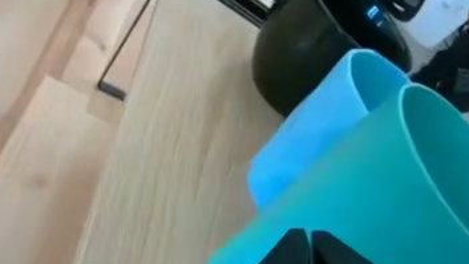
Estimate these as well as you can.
In the gripper frame, where vertically is the black mug near column 299, row 43 compared with the gripper's line of pointing?
A) 3.9 centimeters down B) 3.9 centimeters up
B)
Checking alignment with the light-blue mug near column 315, row 129: does the arm go left or right?
A) left B) right
B)
Tell me how much farther the gripper must advance to line up with the black mug near column 299, row 43.
A) 20.6 centimeters B) 54.5 centimeters C) 88.7 centimeters D) 33.5 centimeters
A)
